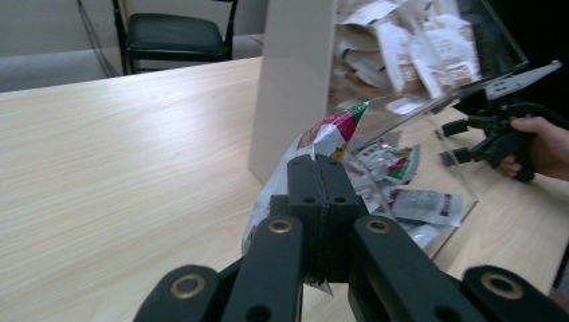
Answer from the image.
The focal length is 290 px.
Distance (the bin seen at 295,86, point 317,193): 18.2 centimetres.
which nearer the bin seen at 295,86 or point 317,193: Point 317,193.
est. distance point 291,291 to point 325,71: 19.3 centimetres.
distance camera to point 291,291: 5.2 centimetres.
